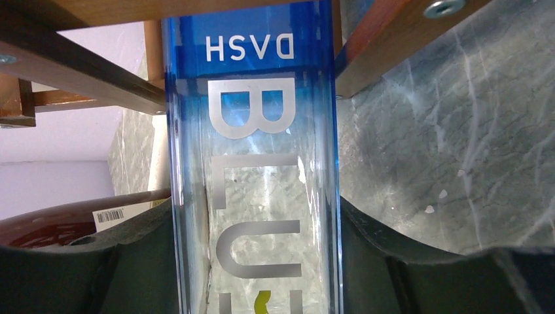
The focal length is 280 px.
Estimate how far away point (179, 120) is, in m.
0.10
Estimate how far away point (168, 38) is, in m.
0.10
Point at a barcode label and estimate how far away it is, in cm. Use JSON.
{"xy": [112, 215], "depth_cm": 25.9}
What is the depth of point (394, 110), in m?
0.15
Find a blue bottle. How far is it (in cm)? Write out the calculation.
Pixel: (251, 93)
Opposite edges: (171, 162), (336, 156)
Size in the image = √((336 − 171)² + (162 − 156)²) = 165 px
Actual size ≈ 5.9 cm
Depth = focal length × actual size ÷ size in the image = 280 × 5.9 ÷ 165 = 10.0 cm
